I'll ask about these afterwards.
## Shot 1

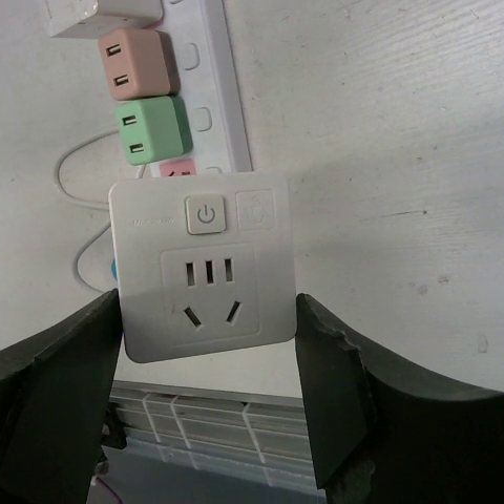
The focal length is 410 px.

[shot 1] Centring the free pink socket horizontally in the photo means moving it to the right.
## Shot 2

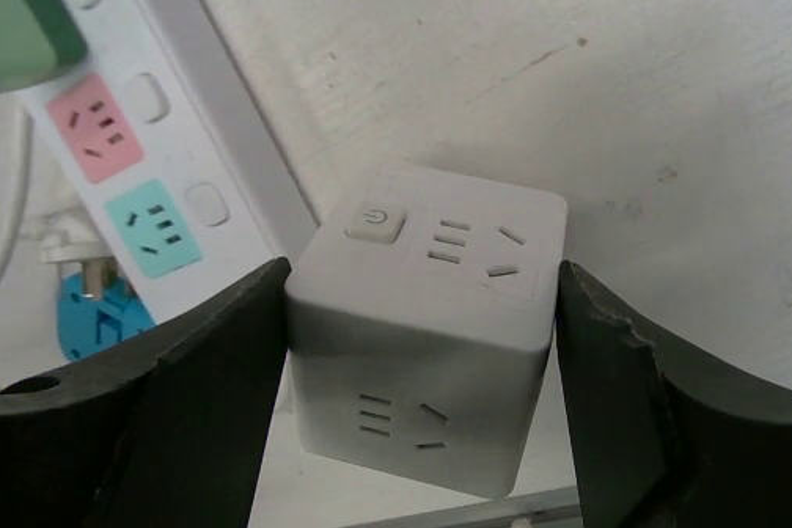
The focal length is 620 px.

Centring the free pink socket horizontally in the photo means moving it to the right.
